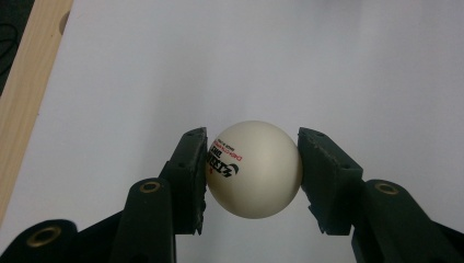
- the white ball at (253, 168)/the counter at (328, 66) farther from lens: counter
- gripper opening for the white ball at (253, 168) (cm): 3
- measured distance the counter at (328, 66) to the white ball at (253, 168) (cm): 23
